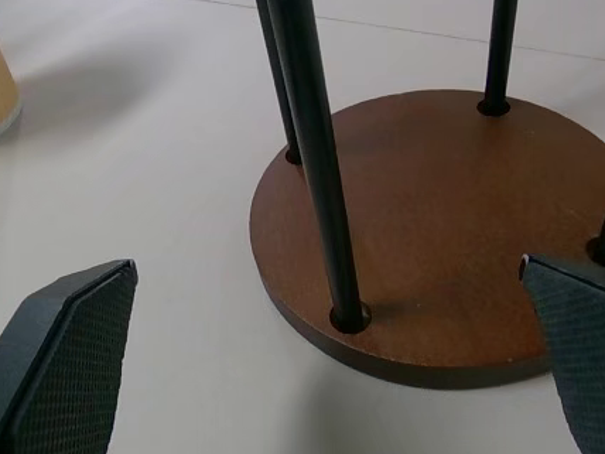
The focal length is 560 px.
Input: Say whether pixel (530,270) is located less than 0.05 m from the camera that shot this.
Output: No.
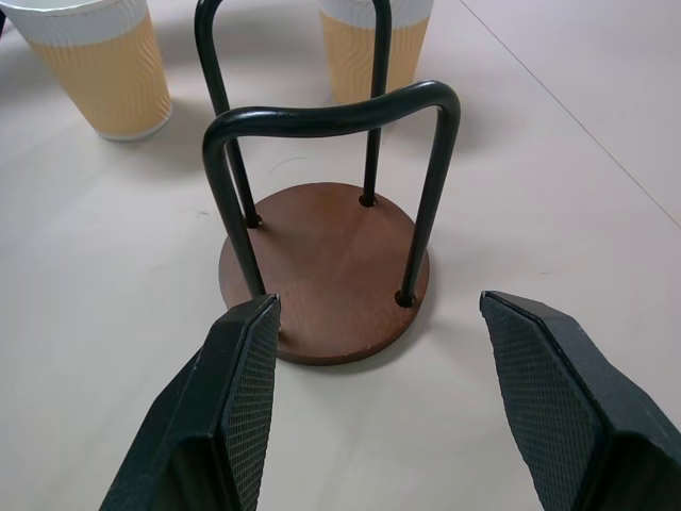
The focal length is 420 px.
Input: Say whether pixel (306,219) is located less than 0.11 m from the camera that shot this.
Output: No.
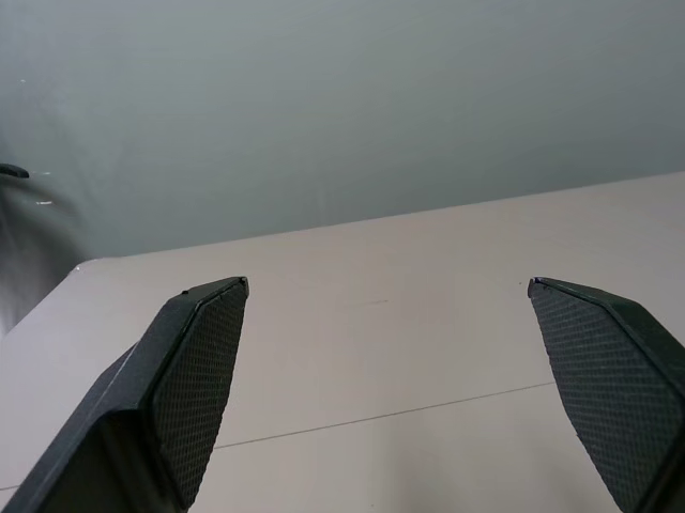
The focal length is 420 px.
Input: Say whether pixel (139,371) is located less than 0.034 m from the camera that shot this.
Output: No.
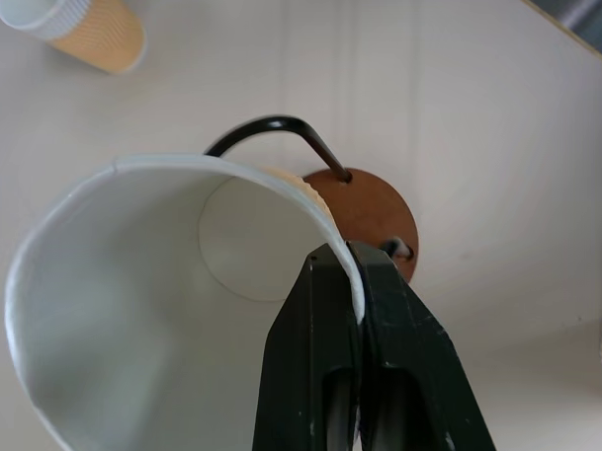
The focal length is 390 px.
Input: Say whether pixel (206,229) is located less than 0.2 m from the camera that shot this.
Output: Yes.
